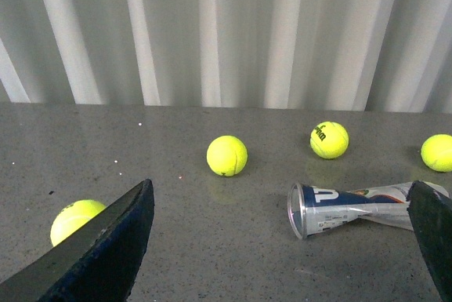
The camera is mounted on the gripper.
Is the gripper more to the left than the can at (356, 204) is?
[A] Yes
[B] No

A

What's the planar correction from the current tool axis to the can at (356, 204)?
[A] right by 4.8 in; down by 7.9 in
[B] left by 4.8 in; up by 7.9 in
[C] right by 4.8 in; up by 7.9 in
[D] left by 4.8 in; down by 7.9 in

A

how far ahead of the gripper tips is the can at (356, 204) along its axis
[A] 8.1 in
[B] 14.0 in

A

